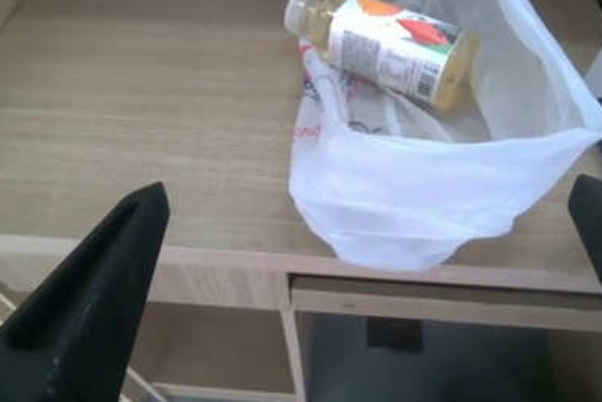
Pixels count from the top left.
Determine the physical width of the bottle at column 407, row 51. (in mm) About 62 mm.
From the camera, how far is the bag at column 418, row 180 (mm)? It's roughly 299 mm from the lens.
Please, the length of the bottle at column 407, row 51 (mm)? My estimate is 171 mm.
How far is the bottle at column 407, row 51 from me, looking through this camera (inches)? The camera is 16.5 in from the bottle at column 407, row 51.
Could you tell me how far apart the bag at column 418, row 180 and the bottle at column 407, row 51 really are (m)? Around 0.165 m, point to point.
